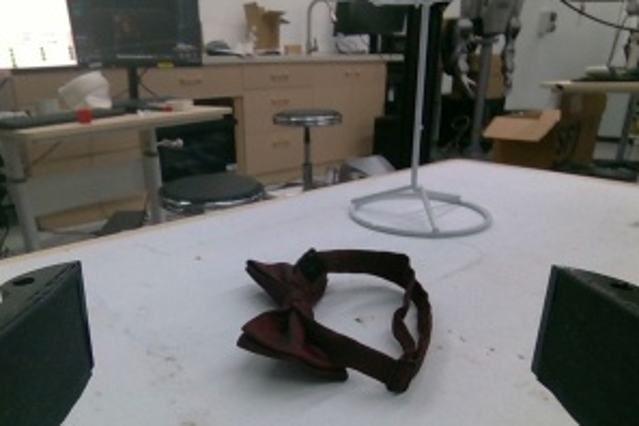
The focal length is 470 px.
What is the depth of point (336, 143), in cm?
332.5
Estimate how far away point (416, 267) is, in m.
0.357
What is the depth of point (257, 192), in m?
1.376
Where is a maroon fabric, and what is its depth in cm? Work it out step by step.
Position in the image: (285, 336)
Endpoints: (279, 306), (430, 327)
Size in pixels = √((430 − 279)² + (327 − 306)²) = 152 px
Real size ≈ 8.5 cm
Distance from the camera = focal length × real size ÷ size in pixels = 470 × 8.5 ÷ 152 = 26.3 cm
